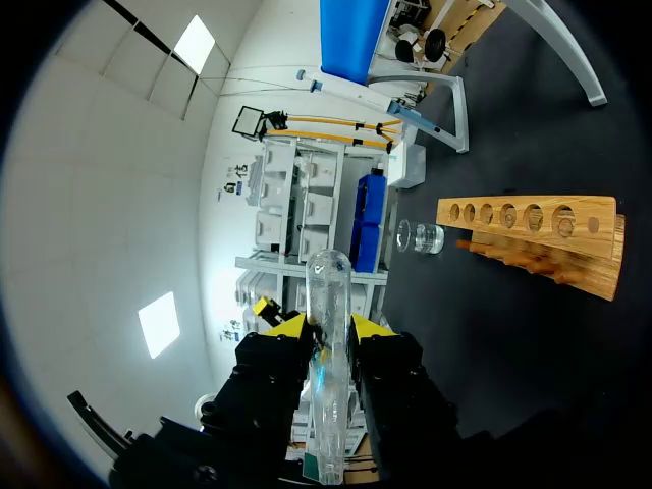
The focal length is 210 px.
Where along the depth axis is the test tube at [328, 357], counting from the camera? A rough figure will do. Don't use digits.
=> sixteen centimetres
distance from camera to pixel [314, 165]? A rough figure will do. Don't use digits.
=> one hundred seventy-one centimetres
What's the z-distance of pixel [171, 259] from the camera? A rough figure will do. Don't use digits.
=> one hundred ninety-two centimetres
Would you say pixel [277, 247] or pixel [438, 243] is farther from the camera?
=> pixel [277, 247]
